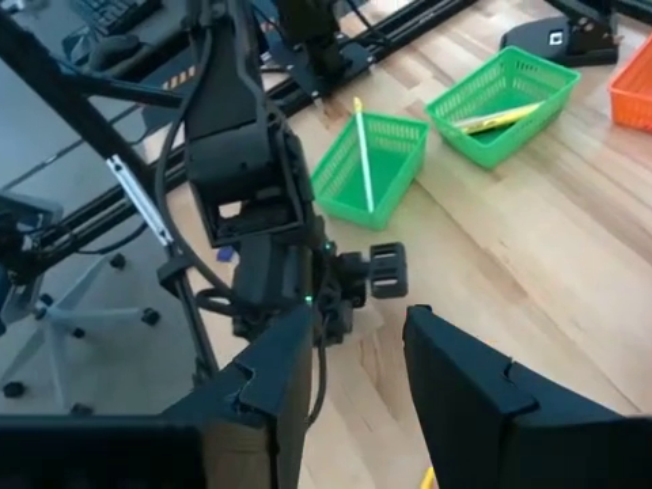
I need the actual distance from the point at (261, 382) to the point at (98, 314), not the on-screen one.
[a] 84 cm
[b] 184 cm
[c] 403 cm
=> [b] 184 cm
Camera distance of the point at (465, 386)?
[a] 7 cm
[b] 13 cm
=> [a] 7 cm
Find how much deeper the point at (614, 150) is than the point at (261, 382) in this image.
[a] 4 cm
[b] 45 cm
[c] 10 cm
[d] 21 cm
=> [b] 45 cm
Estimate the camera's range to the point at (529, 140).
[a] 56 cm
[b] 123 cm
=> [a] 56 cm
